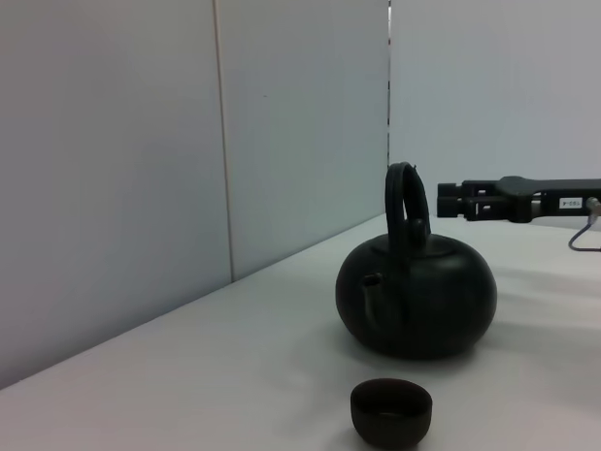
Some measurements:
Q: Compute the depth of the spot at pixel (55, 425) in camera coordinates.
A: It's about 414 mm away.
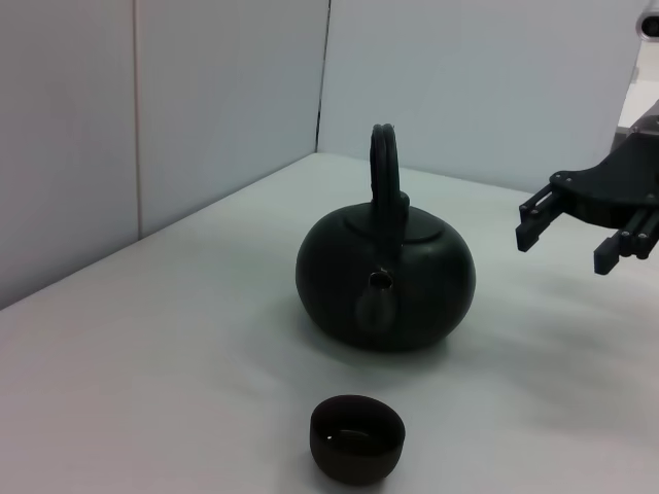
Q: Compute the depth of the spot at pixel (151, 208) in camera coordinates.
A: It's about 612 mm away.
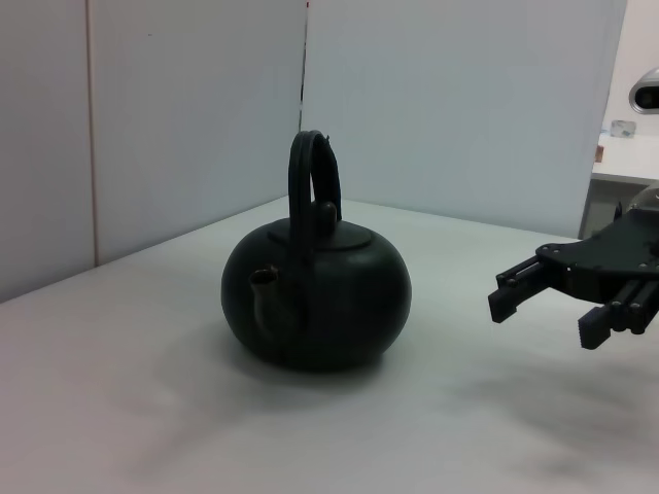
Q: Compute the depth of the spot at pixel (149, 397) in camera coordinates.
A: It's about 382 mm away.
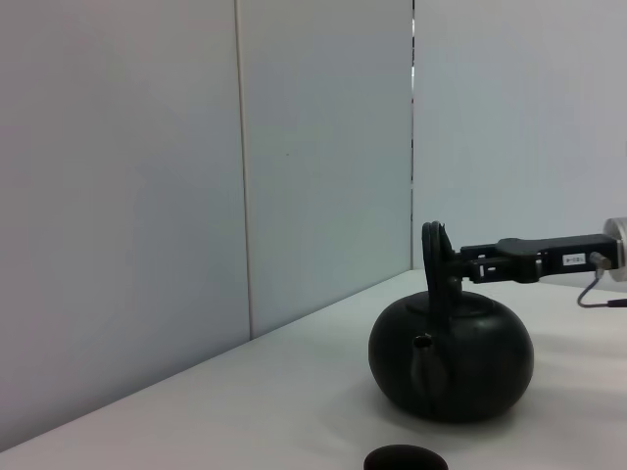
Q: Compute the depth of the spot at pixel (387, 298) in camera coordinates.
A: It's about 840 mm away.
